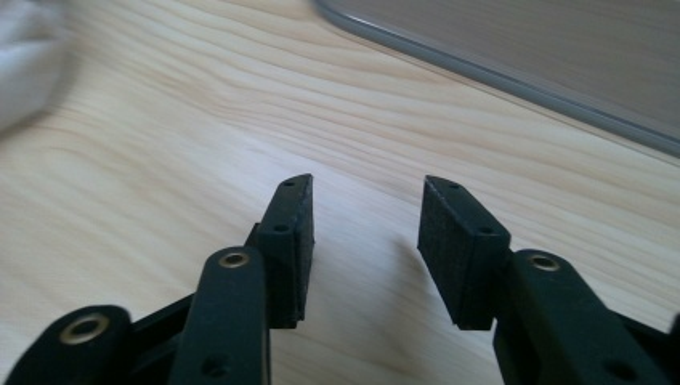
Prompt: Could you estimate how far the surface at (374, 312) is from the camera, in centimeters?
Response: around 10.4 centimeters

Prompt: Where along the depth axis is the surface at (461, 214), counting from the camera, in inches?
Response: around 3.0 inches

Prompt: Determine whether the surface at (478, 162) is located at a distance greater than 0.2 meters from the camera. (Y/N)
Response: N

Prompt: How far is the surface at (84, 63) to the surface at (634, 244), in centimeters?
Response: around 22.9 centimeters

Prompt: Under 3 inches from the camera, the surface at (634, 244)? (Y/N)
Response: N

